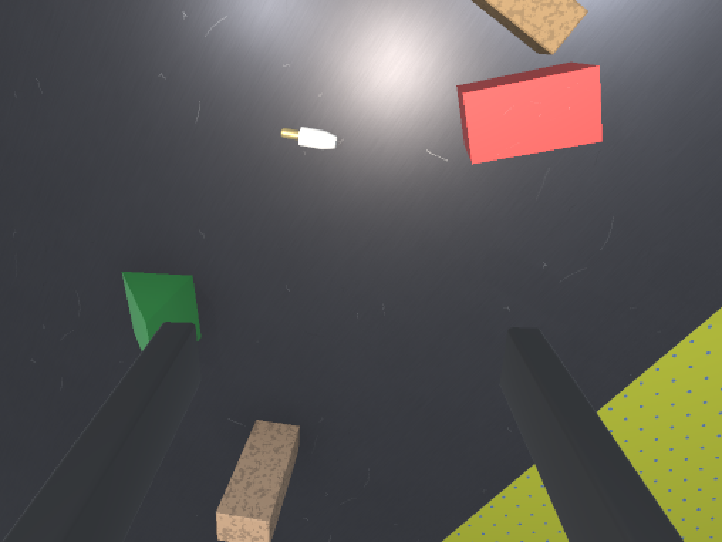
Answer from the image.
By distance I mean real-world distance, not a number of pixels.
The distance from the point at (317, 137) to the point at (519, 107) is 107 millimeters.
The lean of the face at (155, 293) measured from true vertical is 0 deg.
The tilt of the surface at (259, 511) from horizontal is 90 deg.
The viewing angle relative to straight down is 27 deg.
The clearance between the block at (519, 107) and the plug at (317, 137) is 69 millimeters.
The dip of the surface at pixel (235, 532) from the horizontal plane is 0 deg.
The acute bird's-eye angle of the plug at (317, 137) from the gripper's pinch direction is 8 deg.
